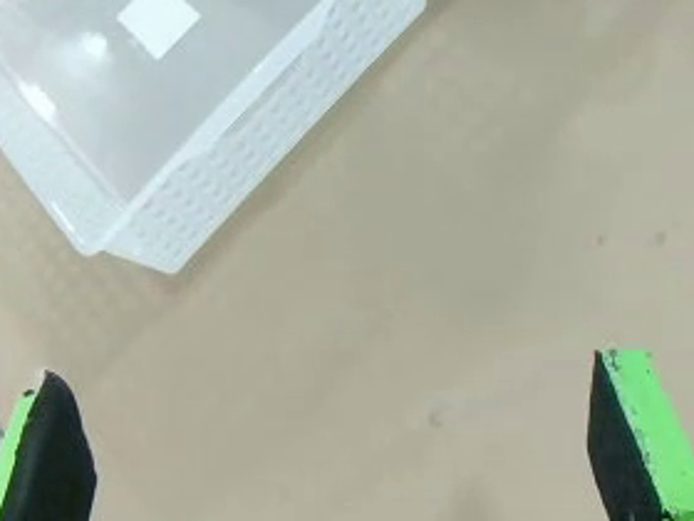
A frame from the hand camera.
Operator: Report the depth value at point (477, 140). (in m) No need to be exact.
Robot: 0.43 m
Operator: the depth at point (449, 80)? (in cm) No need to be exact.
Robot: 45 cm
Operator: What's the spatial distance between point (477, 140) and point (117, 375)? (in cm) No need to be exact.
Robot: 22 cm
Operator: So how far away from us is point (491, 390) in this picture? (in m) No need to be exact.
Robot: 0.39 m
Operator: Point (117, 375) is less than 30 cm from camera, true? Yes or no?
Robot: no
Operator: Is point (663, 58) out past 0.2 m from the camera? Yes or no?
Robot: yes
